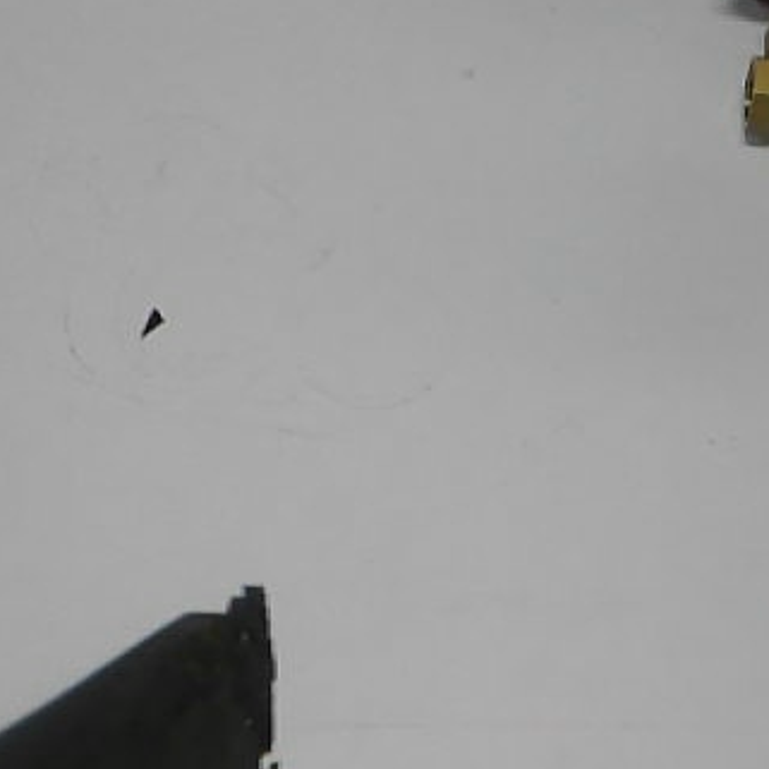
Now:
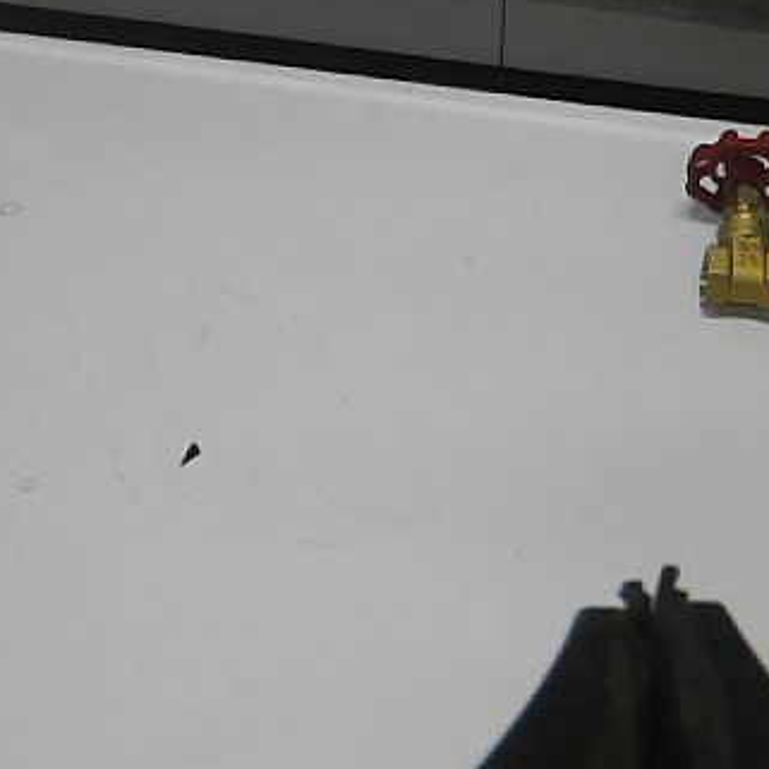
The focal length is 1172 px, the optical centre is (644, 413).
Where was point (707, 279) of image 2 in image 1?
[753, 99]
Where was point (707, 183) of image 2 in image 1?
out of view
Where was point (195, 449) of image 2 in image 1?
[157, 317]
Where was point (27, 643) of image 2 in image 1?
out of view
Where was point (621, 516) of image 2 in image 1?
[645, 397]
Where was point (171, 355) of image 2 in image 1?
[125, 199]
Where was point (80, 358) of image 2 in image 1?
[20, 202]
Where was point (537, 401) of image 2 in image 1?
[550, 254]
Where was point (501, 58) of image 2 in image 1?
out of view
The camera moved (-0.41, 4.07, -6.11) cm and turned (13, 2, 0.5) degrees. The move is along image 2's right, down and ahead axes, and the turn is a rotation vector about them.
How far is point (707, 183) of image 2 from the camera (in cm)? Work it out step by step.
Match in image 1: out of view, so can't triangulate
Depth ≈ 51.8 cm
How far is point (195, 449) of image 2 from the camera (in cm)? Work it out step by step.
Match in image 1: (157, 317)
Lens distortion: small
Corrected for the turn = (157, 317) rotated by (-13, -2, -0.5) degrees = (105, 590)
Shift in y = 590 - 449 = 141 px
Pixels from centre = 590 - 413 = 177 px
Depth = (focal length · move down - pixels from centre · move ahead) / shift = (1172 · 4.07 - 177 · (-6.11)) / 141 = (4770.04 - (-1081.47)) / 141 = 5851.51 / 141 = 41.5 cm
